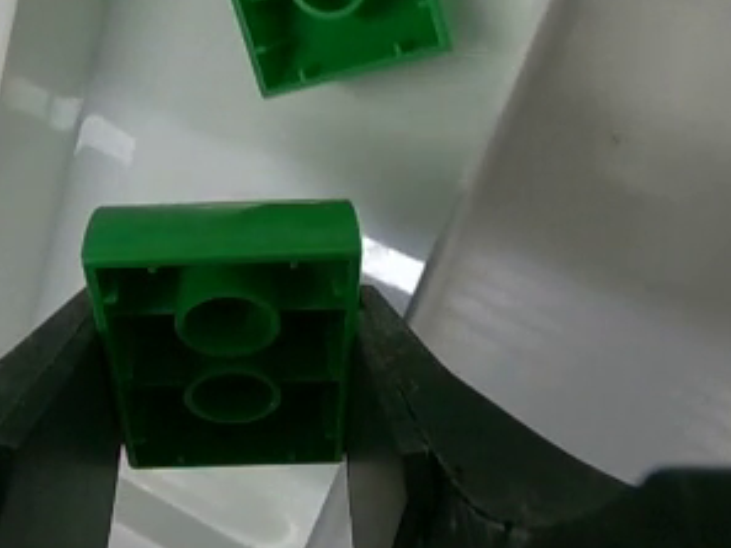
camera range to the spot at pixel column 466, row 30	0.16 meters
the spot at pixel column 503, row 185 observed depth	0.17 meters
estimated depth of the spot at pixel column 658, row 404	0.18 meters
